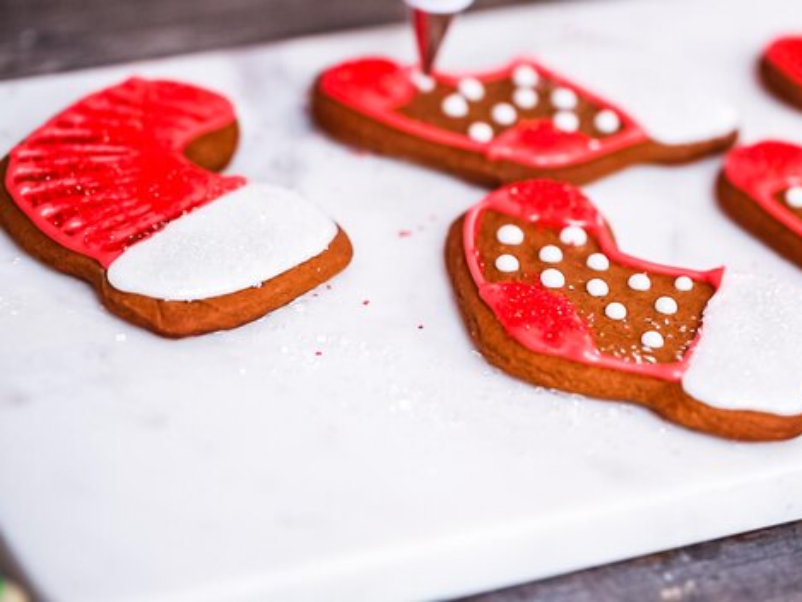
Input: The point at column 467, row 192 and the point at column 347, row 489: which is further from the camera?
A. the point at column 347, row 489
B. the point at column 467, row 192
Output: B
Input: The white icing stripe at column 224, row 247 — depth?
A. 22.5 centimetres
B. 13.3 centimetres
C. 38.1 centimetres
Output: C
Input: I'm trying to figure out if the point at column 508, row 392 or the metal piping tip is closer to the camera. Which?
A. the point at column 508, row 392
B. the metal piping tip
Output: A
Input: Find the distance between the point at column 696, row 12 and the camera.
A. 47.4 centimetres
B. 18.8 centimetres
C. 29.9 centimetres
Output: A
